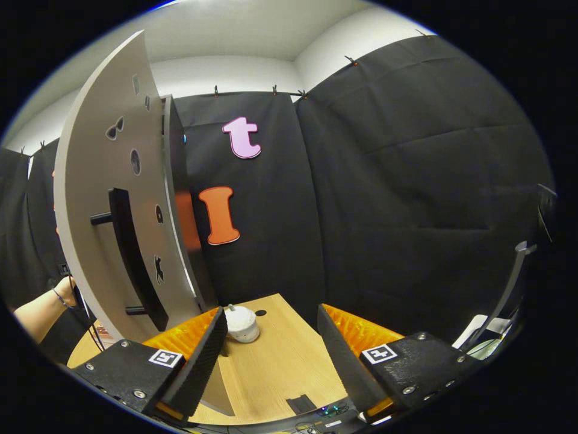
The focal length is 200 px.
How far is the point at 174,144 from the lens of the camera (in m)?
0.51

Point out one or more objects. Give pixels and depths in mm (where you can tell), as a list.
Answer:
- wooden tabletop (273, 361): 489 mm
- cabinet door (117, 204)

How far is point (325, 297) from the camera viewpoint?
1252 mm

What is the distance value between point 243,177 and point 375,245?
0.83 metres

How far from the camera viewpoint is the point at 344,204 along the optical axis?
1.06m

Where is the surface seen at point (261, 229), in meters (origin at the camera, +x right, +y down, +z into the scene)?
(-0.163, 0.086, 1.123)

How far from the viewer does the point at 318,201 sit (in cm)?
123.0

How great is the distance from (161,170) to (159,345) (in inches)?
19.65

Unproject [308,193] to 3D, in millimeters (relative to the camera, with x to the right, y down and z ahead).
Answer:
(125, -170, 1214)

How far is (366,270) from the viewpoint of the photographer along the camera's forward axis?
93.9cm

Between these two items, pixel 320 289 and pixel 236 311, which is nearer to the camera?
pixel 236 311

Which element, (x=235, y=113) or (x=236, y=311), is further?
(x=235, y=113)

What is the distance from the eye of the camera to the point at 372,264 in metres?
0.91

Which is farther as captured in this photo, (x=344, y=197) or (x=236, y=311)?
(x=344, y=197)

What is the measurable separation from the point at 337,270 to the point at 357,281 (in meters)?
0.17

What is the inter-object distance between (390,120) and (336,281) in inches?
41.73

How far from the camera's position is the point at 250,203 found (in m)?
1.10

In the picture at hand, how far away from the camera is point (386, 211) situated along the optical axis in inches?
32.22
